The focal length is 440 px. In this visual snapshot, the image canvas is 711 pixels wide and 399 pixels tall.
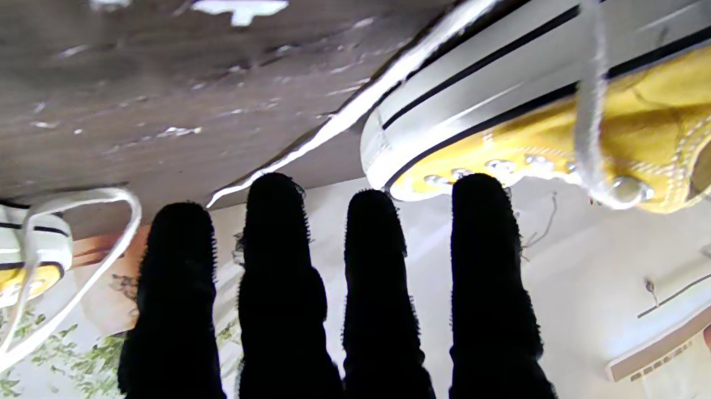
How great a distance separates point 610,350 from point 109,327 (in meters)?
0.648

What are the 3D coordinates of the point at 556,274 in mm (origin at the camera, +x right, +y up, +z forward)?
(283, -106, 633)

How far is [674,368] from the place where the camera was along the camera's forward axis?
668mm

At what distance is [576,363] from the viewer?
62.9 cm

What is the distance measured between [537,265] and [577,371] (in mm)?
157

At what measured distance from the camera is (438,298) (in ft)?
1.861

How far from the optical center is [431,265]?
567 mm

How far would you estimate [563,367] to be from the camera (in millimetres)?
625

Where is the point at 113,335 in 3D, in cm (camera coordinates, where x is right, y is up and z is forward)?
(-24.2, -13.5, 43.9)

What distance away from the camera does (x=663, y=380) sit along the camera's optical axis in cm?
66.2

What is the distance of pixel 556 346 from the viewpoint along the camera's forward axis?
2.054 feet

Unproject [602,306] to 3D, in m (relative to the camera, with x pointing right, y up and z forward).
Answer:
(0.355, -0.153, 0.645)

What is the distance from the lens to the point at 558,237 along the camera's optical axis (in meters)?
0.638

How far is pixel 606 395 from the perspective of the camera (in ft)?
2.090
